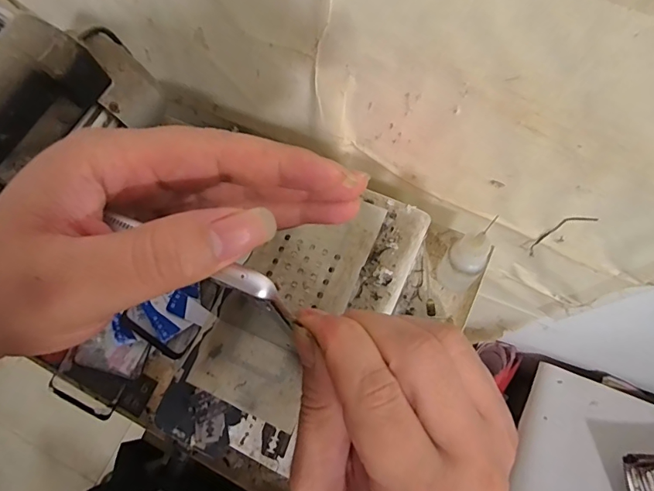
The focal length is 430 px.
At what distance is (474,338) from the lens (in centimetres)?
87.7

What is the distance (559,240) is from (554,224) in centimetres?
3.0

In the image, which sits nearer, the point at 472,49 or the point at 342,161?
the point at 472,49

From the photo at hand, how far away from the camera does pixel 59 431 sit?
1.33m

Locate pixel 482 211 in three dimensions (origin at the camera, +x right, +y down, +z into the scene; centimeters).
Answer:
(17.5, -3.8, 48.7)

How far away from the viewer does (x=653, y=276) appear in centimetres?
46.9

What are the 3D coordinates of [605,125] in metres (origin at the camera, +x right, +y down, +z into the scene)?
(0.210, -0.090, 0.325)

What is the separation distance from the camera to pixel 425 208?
0.53 m

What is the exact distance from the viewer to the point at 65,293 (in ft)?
0.40

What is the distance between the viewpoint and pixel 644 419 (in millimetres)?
736

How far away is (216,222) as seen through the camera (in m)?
0.13

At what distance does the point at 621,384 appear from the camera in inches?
31.01

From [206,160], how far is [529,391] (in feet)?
2.97

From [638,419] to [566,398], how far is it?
0.362 ft

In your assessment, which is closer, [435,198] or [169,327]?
[169,327]

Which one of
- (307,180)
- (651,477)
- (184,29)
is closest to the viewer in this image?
(307,180)

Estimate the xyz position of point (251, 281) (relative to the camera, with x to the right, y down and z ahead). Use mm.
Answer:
(-24, 12, 140)

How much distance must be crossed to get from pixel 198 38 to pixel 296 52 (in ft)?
0.40

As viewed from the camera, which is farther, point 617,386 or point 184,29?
point 617,386

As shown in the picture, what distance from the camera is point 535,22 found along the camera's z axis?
0.932 ft

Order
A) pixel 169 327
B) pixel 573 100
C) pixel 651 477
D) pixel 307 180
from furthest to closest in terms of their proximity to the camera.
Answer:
pixel 651 477 > pixel 169 327 > pixel 573 100 > pixel 307 180

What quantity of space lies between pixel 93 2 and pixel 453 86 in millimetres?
418

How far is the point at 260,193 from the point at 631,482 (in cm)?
83.2
